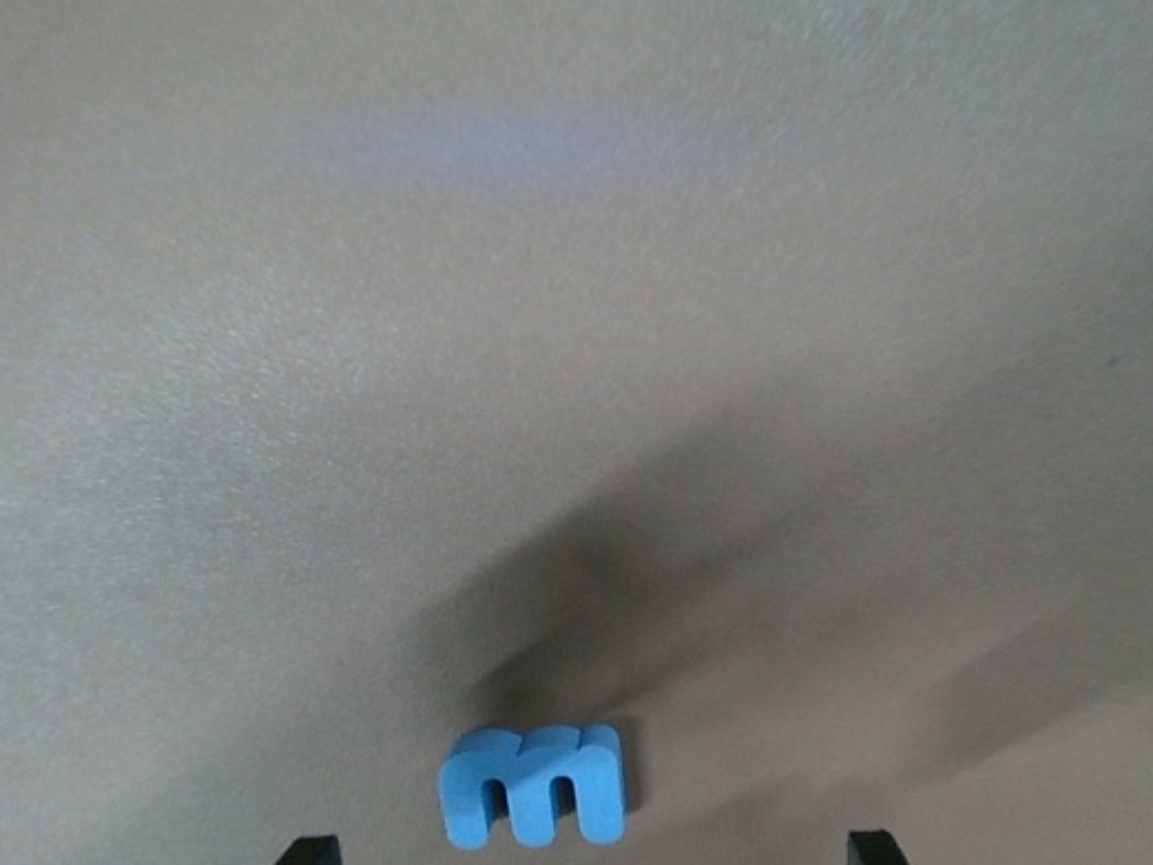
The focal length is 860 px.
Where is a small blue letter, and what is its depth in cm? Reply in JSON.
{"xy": [527, 764], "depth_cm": 16.7}
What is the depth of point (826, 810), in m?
0.180
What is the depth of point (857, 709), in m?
0.172
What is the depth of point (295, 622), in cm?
16.8
